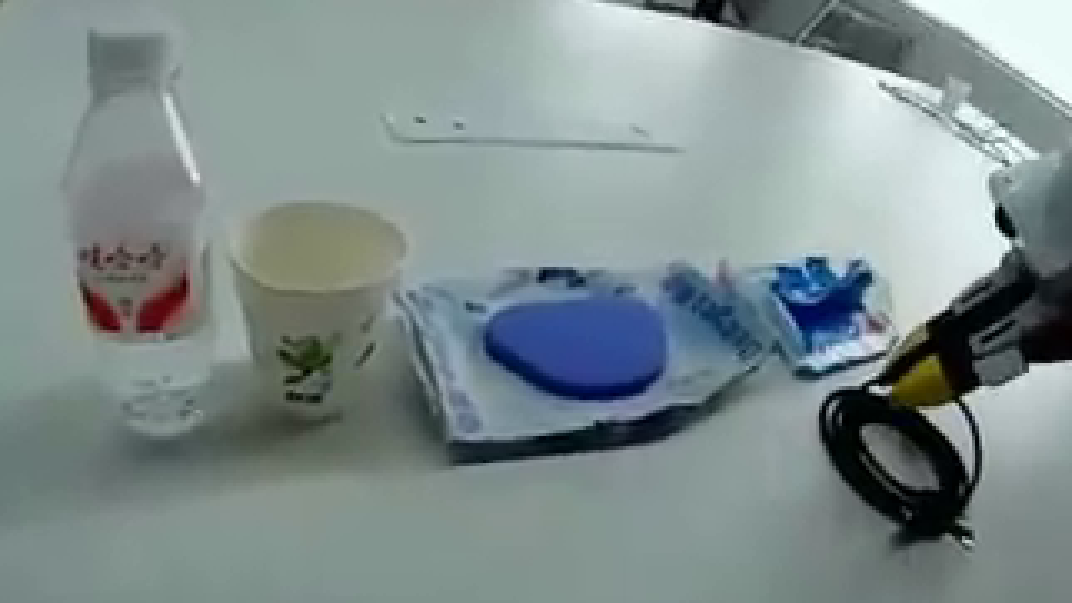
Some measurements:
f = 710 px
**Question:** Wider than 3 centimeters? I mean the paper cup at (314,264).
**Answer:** Yep

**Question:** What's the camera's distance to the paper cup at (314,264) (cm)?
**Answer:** Measured from the camera, the paper cup at (314,264) is 30.7 centimeters away.

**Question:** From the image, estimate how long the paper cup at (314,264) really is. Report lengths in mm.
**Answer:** The estimate for the length of the paper cup at (314,264) is 87 millimeters.

